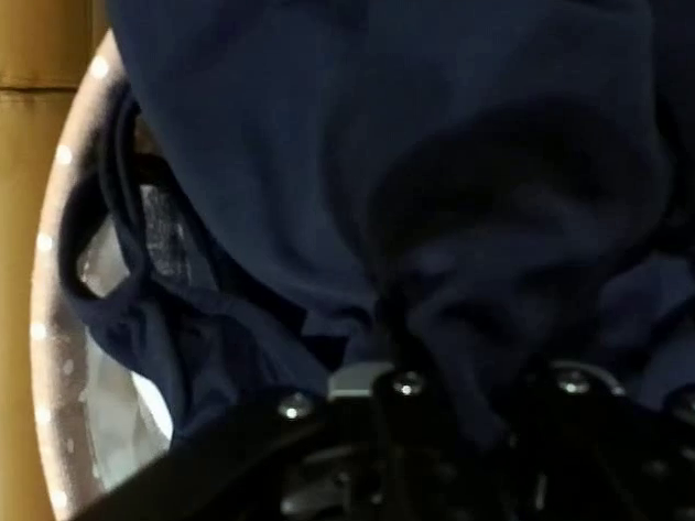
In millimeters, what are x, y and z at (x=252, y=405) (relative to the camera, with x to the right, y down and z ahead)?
(-14, 22, 119)

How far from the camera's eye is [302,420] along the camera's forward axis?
0.381ft

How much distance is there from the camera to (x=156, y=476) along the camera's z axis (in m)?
0.102

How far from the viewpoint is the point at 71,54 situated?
2.641 feet

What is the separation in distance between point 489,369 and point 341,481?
1.39 inches

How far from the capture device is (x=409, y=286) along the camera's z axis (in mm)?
141

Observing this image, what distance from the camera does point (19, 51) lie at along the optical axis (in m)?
0.776

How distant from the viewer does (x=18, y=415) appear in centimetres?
84.9

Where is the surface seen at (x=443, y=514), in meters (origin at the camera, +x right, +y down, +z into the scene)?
(0.011, 0.029, 0.091)

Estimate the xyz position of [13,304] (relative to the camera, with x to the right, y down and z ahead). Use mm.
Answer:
(-349, 46, 825)

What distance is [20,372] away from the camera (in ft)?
2.747

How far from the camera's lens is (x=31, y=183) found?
2.632 ft

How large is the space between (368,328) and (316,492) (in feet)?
0.145

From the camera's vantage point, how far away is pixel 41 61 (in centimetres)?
78.6
